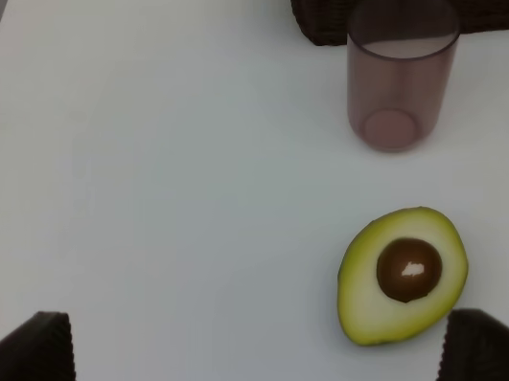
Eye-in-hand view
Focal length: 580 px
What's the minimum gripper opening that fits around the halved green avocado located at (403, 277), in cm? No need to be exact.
Something like 7 centimetres.

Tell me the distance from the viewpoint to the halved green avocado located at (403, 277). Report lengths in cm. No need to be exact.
Close to 29 centimetres.

